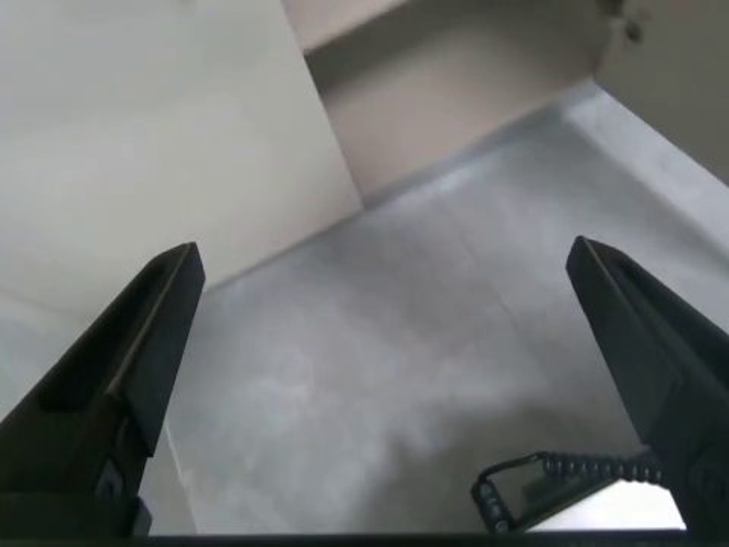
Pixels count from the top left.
> Give me the range from the camera to the spot at (224, 126).
48.8 cm
> Give me the range from the camera to the spot at (360, 249).
78.0 cm
> Give me the range from the camera to the spot at (509, 297).
74.8 cm
> Give me the range from the camera to the spot at (646, 101).
64.1 cm
> Give me the range from the camera to the spot at (257, 345).
76.7 cm
